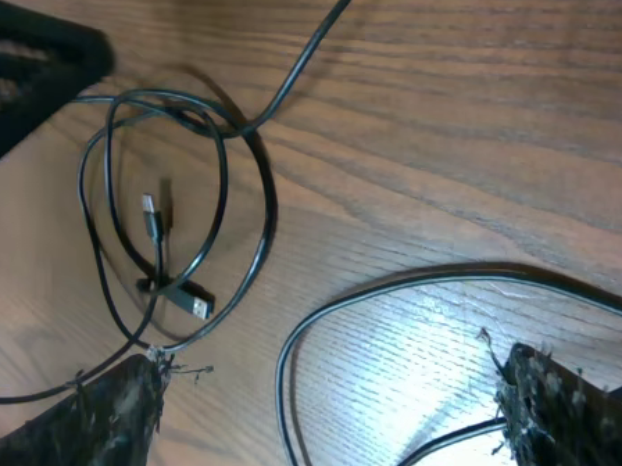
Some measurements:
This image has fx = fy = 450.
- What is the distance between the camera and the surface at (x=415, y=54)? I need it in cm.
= 20.8
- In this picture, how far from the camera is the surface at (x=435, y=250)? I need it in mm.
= 214
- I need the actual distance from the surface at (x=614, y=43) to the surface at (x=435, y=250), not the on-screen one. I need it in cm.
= 10.8
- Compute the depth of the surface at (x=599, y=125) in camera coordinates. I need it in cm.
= 17.2
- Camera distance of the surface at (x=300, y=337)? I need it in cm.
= 26.6
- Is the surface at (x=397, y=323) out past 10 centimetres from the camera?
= Yes
